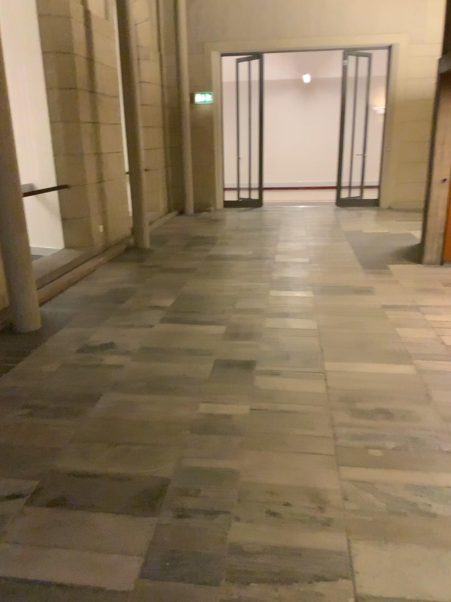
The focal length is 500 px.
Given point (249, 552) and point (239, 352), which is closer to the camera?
point (249, 552)

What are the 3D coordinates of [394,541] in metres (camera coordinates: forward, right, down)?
(1.91, 0.65, 0.94)

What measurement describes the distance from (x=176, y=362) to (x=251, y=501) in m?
1.47

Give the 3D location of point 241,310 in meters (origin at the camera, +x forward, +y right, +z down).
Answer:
(4.49, 0.16, 0.14)

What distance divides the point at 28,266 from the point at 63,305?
2.19 feet

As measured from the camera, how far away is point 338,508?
2.09 meters

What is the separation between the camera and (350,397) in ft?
9.80

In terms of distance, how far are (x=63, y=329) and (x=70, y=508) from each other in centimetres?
220

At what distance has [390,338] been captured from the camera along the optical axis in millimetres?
3854

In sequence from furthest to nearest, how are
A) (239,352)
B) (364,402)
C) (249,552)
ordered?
(239,352) > (364,402) > (249,552)

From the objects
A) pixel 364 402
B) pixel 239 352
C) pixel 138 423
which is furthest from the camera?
pixel 239 352

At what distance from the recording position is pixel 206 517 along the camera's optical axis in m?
2.04

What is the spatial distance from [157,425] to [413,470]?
1305 millimetres

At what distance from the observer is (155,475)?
231 centimetres

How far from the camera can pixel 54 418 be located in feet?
9.09

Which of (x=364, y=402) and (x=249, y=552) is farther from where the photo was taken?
(x=364, y=402)

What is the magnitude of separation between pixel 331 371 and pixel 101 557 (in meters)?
1.93

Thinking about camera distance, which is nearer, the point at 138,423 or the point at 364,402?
the point at 138,423

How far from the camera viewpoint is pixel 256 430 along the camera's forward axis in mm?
2660

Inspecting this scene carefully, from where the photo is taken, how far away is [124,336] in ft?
12.9

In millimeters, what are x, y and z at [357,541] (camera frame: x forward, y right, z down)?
(1911, 507, 942)

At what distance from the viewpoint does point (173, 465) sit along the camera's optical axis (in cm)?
237

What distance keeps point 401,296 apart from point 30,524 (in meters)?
3.89
